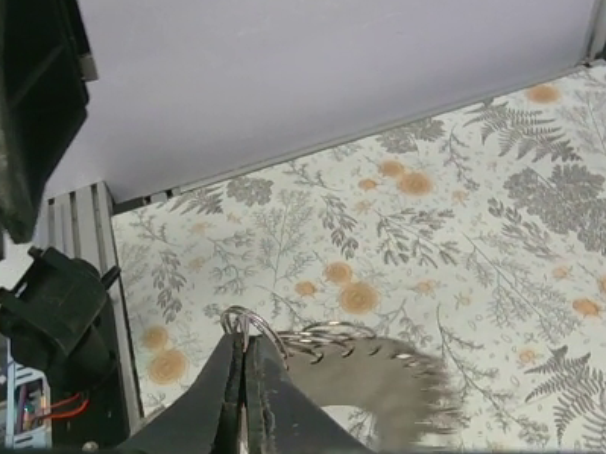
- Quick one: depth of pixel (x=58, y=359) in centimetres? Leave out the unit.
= 48.4
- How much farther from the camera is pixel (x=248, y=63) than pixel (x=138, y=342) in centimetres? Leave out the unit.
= 15.7
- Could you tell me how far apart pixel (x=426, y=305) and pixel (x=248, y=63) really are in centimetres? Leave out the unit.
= 37.4
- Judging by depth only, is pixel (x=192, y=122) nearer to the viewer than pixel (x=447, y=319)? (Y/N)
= N
